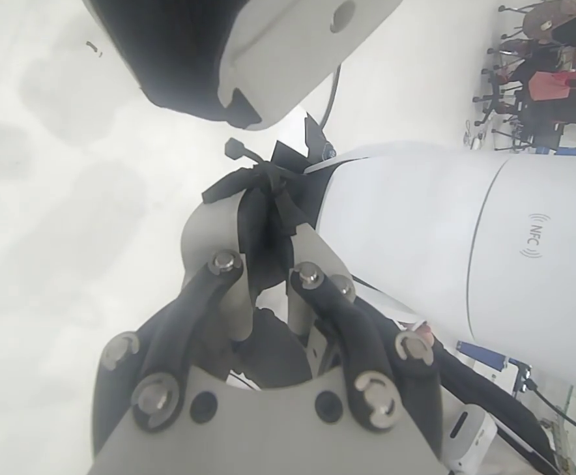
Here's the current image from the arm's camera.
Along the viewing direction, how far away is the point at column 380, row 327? I'd say 8.7 centimetres.
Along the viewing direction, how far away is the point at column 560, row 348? I'd say 25.9 centimetres.
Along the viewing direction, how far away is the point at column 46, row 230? I'd say 21.4 centimetres.
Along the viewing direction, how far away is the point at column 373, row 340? I'd say 7.7 centimetres.
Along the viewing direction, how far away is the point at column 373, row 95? I'd say 170.1 centimetres.
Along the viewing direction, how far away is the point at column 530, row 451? I'd say 71.4 centimetres.
